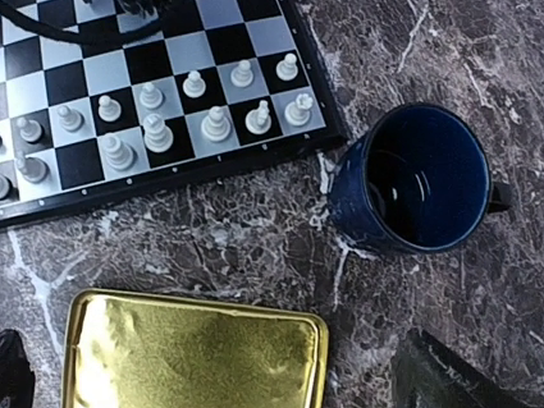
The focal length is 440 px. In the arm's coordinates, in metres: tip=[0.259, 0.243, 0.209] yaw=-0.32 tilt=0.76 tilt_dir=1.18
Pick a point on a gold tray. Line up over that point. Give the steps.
Gold tray: pixel (164, 371)
Going straight down, the gripper lands at: (196, 306)
Error right in the picture ≈ -0.022 m
Error up in the picture ≈ -0.046 m
Picture right, in the arm's axes = (cos(yaw), sin(yaw)) = (cos(-0.32), sin(-0.32)) = (0.949, -0.315)
Picture up, in the arm's axes = (-sin(yaw), cos(yaw)) = (0.315, 0.949)
Move = error right × picture right + error up × picture up = -0.022 × (0.949, -0.315) + (-0.046) × (0.315, 0.949) = (-0.035, -0.037) m
New position = tip + move = (0.259, 0.243) + (-0.035, -0.037) = (0.224, 0.206) m
Length of the move = √((-0.035)² + (-0.037)²) = 0.051 m
Already lined up (within 0.02 m)? 0.051 ≥ 0.02, so no
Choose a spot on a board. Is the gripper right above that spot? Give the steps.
Board: pixel (238, 15)
Going straight down, the gripper lands at: (196, 306)
Error right in the picture ≈ 0.033 m
Error up in the picture ≈ 0.213 m
Picture right, in the arm's axes = (cos(yaw), sin(yaw)) = (cos(-0.32), sin(-0.32)) = (0.949, -0.315)
Picture up, in the arm's axes = (-sin(yaw), cos(yaw)) = (0.315, 0.949)
Move = error right × picture right + error up × picture up = 0.033 × (0.949, -0.315) + 0.213 × (0.315, 0.949) = (0.098, 0.192) m
New position = tip + move = (0.259, 0.243) + (0.098, 0.192) = (0.357, 0.435) m
Length of the move = √(0.098² + 0.192²) = 0.216 m
Lined up (within 0.02 m)? 0.216 ≥ 0.02, so no
